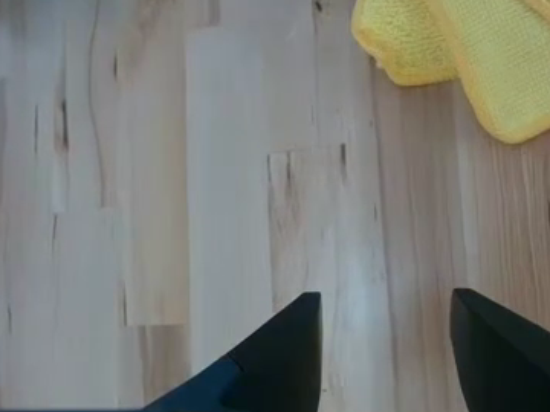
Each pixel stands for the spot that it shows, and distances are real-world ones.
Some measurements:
Report the point-to-point distance between pixel (497, 125) and pixel (185, 272). Tell me briefly.
About 6.2 inches, straight-line.

Give me the range from the camera to pixel (543, 341). Tell me briefly.
Pixel (543, 341) sits about 2.9 inches away.

Please tell me the depth of pixel (185, 272) as seen from the camera. Tell me briefly.
Maybe 9.8 inches.

Along the viewing direction, how far away is pixel (549, 263)? Tell me briefly.
Roughly 7.1 inches.

Compute the depth of pixel (497, 125) in camera coordinates. Tell me briefly.
Maybe 7.3 inches.

